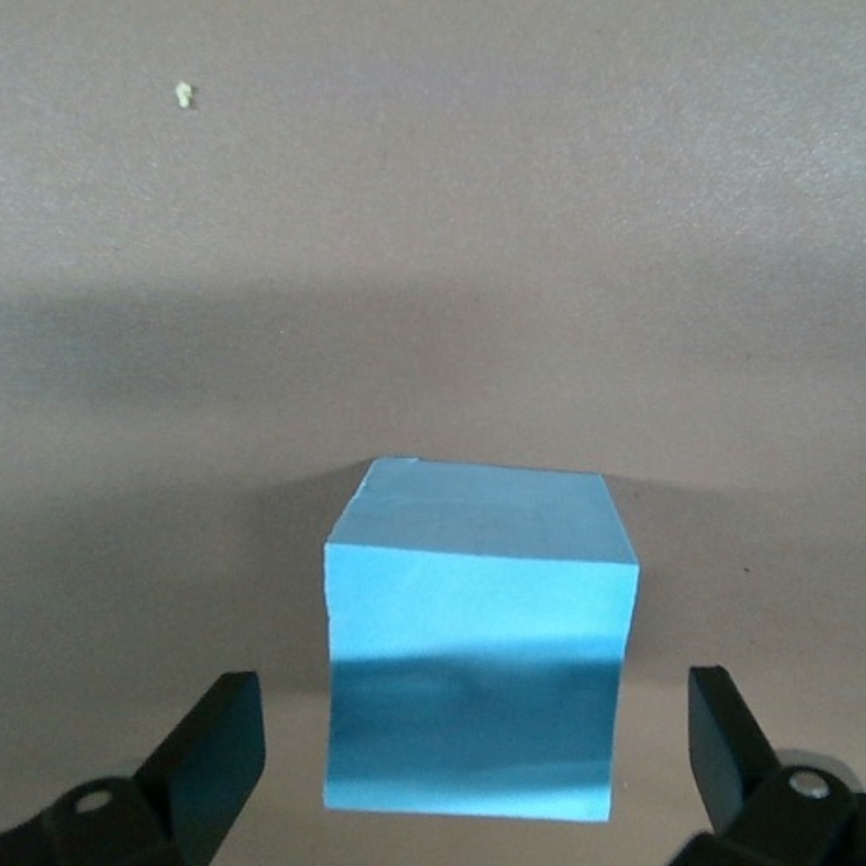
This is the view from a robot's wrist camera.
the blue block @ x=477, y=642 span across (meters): 0.056
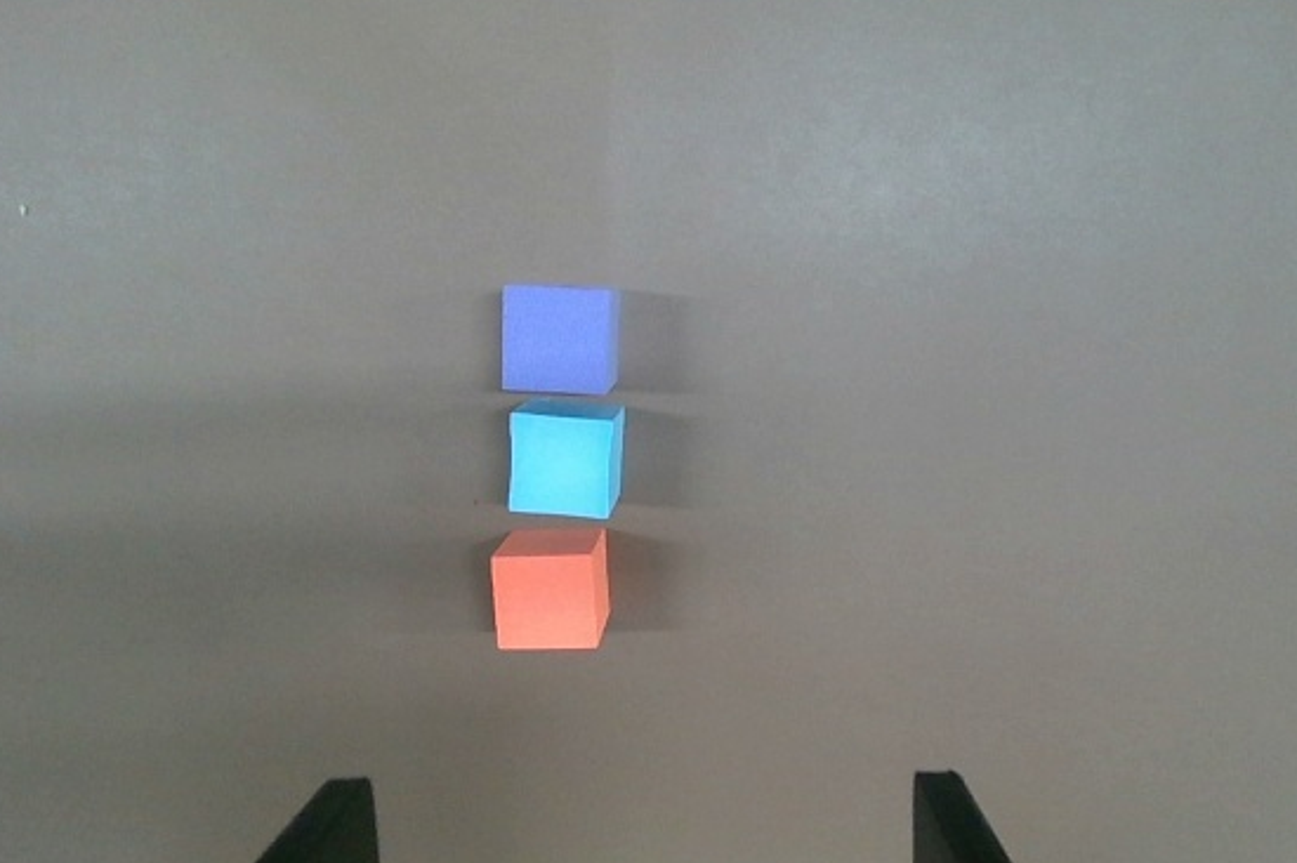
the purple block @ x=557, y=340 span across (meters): 0.068
